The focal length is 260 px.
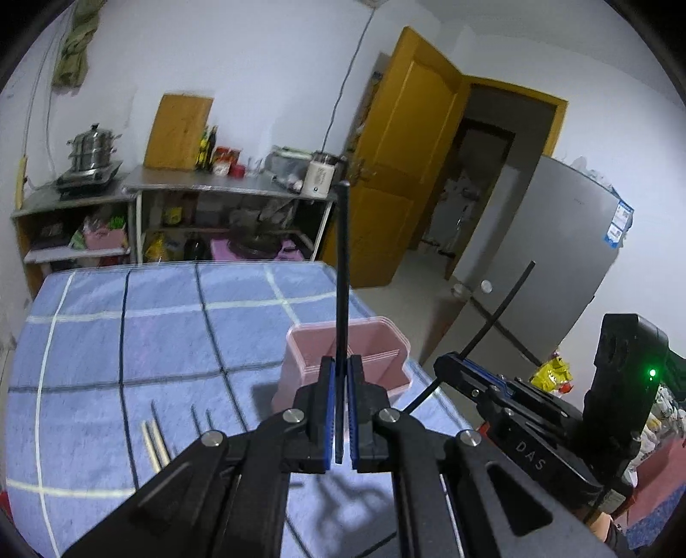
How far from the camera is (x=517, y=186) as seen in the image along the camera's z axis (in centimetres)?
213.7

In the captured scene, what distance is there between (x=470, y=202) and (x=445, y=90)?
2.603m

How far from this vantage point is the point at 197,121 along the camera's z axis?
1.036m

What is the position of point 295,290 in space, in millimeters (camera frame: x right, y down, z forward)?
(-97, -10, 589)

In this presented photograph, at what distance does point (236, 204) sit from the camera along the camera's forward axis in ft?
4.730

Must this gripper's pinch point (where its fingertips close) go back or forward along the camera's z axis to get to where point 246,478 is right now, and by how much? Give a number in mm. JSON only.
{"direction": "back", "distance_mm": 80}

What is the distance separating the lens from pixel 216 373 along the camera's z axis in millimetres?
345

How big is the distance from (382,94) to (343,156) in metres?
0.585

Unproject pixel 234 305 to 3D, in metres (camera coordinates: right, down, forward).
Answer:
(-0.200, 0.021, 0.477)

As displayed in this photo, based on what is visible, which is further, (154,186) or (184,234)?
(184,234)

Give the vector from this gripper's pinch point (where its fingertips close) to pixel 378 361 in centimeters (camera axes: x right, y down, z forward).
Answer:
(4.9, 4.8, 18.9)

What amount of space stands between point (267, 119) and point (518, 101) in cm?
272.6

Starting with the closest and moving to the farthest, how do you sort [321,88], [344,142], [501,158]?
[321,88]
[344,142]
[501,158]

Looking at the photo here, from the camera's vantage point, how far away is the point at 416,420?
74 mm

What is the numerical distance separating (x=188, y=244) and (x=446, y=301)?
2305mm

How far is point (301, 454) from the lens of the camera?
0.215 feet

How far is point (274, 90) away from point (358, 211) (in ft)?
3.130

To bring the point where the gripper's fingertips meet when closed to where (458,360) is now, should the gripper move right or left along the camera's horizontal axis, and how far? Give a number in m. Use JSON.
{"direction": "right", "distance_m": 0.083}

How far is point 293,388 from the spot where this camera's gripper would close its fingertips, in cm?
15.9

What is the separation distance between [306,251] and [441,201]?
2.594 meters

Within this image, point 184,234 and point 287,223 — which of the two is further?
point 287,223

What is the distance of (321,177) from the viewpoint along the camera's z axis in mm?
1256

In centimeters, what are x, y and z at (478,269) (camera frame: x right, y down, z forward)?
(159.1, -28.7, 270.3)

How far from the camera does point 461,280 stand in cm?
291.6

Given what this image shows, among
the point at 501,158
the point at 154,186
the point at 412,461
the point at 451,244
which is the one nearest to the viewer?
the point at 412,461

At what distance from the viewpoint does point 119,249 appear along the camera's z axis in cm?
87.1

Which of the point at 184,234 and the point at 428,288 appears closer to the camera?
the point at 184,234
